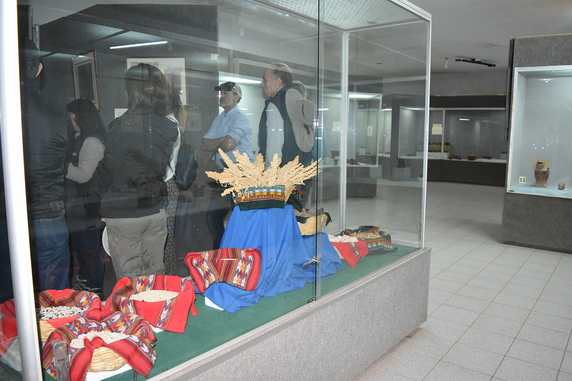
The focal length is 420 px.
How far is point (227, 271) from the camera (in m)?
1.77
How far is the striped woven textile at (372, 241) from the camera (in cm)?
267.2
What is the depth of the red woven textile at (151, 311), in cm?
153.2
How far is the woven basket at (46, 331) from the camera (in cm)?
125.5
